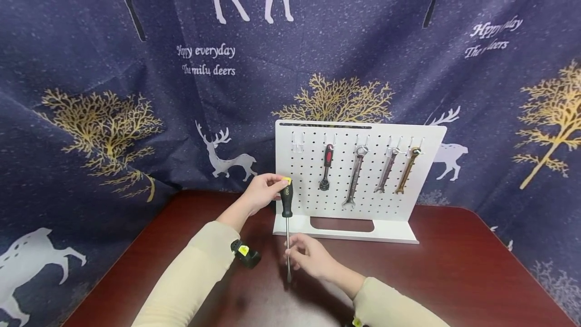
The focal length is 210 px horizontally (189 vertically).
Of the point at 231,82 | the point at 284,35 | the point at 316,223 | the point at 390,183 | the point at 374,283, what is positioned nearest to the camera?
the point at 374,283

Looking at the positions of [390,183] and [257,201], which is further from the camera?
[390,183]

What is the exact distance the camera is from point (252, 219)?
635mm

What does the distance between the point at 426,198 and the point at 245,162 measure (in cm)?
59.6

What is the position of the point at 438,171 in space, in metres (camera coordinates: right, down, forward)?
(0.437, 0.024, 0.635)

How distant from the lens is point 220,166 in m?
0.62

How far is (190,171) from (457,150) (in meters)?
0.78

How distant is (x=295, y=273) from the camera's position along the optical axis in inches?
19.53

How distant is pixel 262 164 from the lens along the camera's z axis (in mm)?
627

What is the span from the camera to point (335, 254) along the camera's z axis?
0.55 m

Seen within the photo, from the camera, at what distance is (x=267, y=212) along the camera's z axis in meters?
0.64

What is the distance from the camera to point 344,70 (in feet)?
1.44

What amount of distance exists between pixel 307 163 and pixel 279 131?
0.12m

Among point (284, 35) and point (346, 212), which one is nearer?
point (284, 35)

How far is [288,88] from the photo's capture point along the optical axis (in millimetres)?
458

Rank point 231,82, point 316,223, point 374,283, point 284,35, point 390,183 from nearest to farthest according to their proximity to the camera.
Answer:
point 374,283
point 284,35
point 231,82
point 390,183
point 316,223

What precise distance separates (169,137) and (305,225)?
0.47m

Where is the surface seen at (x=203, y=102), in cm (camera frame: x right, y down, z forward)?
(-20.5, -15.9, 49.5)

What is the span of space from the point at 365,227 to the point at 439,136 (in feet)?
1.07

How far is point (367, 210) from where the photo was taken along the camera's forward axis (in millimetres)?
627

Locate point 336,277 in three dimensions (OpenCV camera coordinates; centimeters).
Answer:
(8.1, 22.7, 38.3)

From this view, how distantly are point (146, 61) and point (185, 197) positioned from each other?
1.837 ft

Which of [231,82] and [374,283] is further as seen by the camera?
[231,82]
